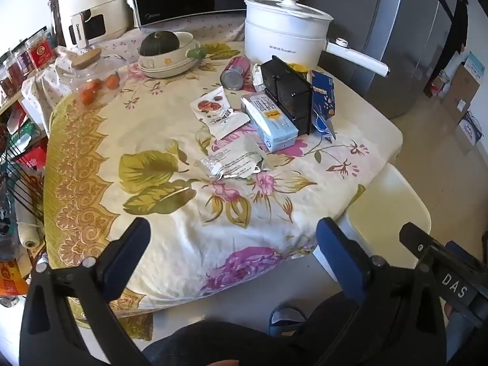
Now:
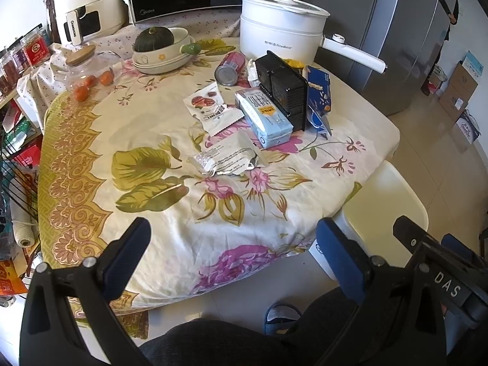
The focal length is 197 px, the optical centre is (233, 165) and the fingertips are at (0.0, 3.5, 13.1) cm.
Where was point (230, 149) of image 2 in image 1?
[237, 153]
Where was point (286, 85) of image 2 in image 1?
[291, 90]
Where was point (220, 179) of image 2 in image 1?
[227, 182]
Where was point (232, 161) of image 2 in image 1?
[239, 164]
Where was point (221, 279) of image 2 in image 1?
[228, 281]
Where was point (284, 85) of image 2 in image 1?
[289, 89]
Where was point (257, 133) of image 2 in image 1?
[263, 137]
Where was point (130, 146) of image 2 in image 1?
[137, 150]
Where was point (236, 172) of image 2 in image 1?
[243, 175]
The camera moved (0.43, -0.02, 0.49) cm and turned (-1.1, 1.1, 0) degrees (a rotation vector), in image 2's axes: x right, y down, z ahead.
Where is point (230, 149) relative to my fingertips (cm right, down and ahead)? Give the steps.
Match in image 1: (237, 153)
Lens distortion: small
With the camera's turn undone = (237, 153) rotated by (1.1, -1.1, 0) degrees = (233, 149)
Shift in x = 233 - 230 = 3 px, too small to triangulate
Estimated depth ≈ 28.2 cm
Right of the camera = (x - centre x) * depth / focal length = (230 - 233) * 28.2 / 197 = -0.4 cm
Down from the camera = (y - centre y) * depth / focal length = (149 - 165) * 28.2 / 197 = -2.3 cm
From the fingertips = (right, down, depth) - fingertips = (-0.4, -2.3, 28.2) - (0.0, 3.5, 13.1) = (-0.4, -5.8, 15.1) cm
If I closed now, would that point be between the fingertips? no
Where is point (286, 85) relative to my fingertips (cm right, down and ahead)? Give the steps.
Match in image 1: (291, 90)
Lens distortion: small
With the camera's turn undone = (291, 90) rotated by (1.1, -1.1, 0) degrees = (287, 86)
Shift in x = 287 - 286 = 1 px, too small to triangulate
Estimated depth ≈ 24.9 cm
Right of the camera ≈ 7.3 cm
Down from the camera ≈ -11.0 cm
From the fingertips = (right, down, depth) - fingertips = (7.3, -11.0, 24.9) - (0.0, 3.5, 13.1) = (7.3, -14.5, 11.8) cm
If I closed now, would that point be between the fingertips? no
